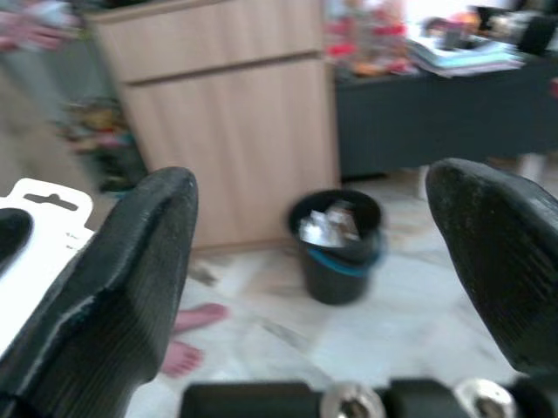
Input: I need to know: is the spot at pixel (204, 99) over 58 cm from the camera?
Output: yep
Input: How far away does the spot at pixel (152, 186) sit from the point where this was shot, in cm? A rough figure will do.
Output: 8 cm
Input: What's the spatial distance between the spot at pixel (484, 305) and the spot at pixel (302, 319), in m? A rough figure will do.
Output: 0.99 m
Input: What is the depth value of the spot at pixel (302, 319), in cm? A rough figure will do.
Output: 102 cm
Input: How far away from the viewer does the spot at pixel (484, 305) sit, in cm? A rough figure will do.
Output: 8 cm
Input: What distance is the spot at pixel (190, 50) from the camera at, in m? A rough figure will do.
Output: 0.88 m
